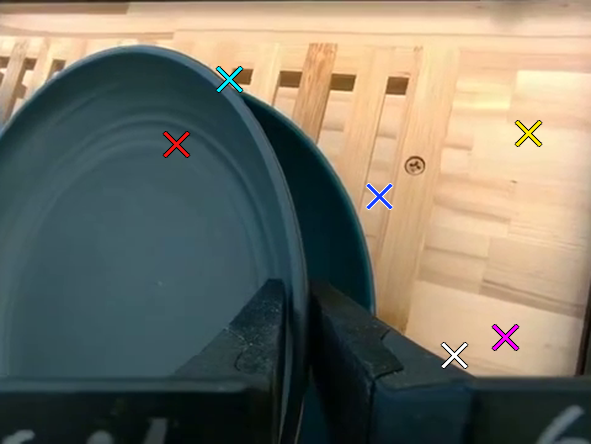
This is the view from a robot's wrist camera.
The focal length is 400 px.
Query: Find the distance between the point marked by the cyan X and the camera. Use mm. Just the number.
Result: 216
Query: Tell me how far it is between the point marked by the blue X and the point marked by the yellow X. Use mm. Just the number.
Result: 213
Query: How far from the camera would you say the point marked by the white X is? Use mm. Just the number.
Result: 310
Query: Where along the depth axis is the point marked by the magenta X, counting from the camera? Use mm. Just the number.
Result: 304
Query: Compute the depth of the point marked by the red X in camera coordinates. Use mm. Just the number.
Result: 140
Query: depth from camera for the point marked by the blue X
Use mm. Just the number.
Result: 182
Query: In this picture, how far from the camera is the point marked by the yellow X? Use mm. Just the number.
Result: 328
